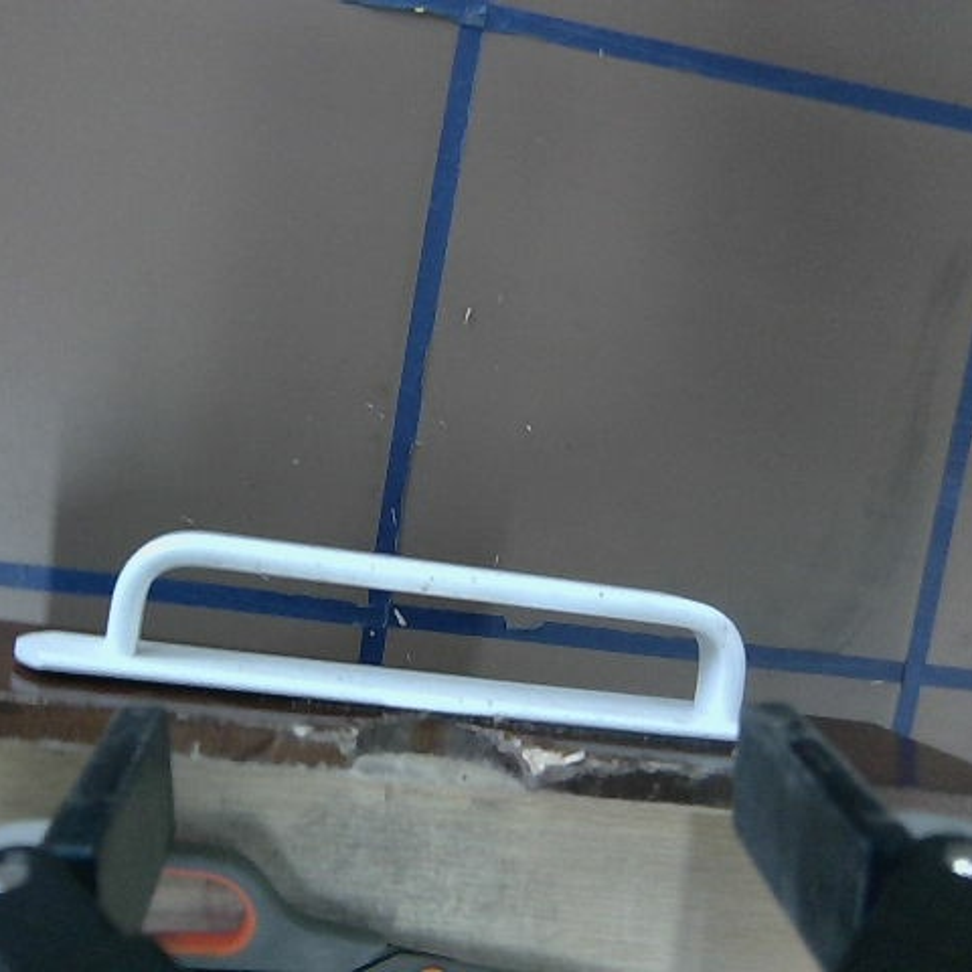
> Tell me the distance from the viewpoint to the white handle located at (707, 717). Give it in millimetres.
249mm
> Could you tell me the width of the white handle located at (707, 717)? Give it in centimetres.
4cm
